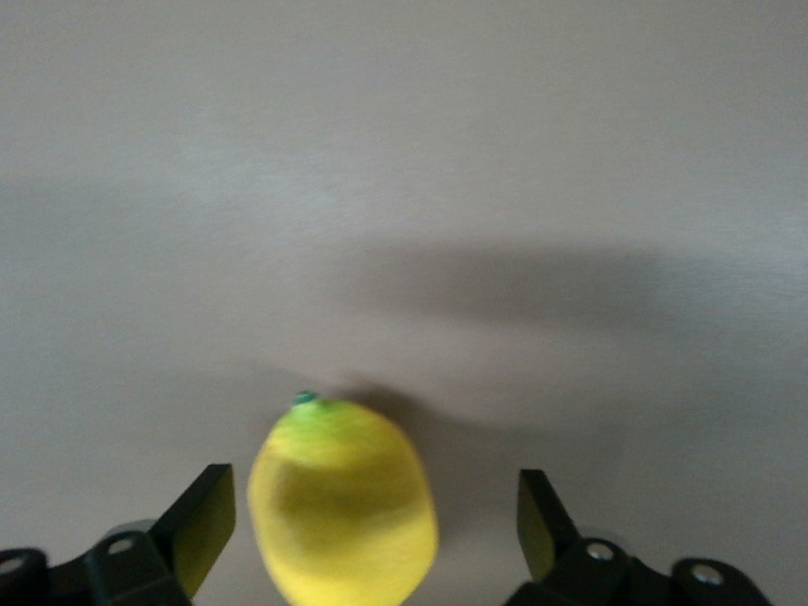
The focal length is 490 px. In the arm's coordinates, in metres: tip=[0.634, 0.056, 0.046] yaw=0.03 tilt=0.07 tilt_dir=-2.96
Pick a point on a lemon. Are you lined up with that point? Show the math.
Lemon: pixel (342, 501)
Spot straight below the gripper: (377, 493)
Error right in the picture ≈ -0.009 m
Error up in the picture ≈ 0.005 m
Picture right, in the arm's axes = (cos(yaw), sin(yaw)) = (cos(0.03), sin(0.03)) = (1.000, 0.030)
Picture up, in the arm's axes = (-sin(yaw), cos(yaw)) = (-0.030, 1.000)
Move = error right · picture right + error up · picture up = -0.009 · (1.000, 0.030) + 0.005 · (-0.030, 1.000) = (-0.009, 0.005) m
New position = tip + move = (0.634, 0.056) + (-0.009, 0.005) = (0.625, 0.061) m
Distance to move = √((-0.009)² + 0.005²) = 0.010 m
Lined up (within 0.02 m)? 0.010 < 0.02, so yes
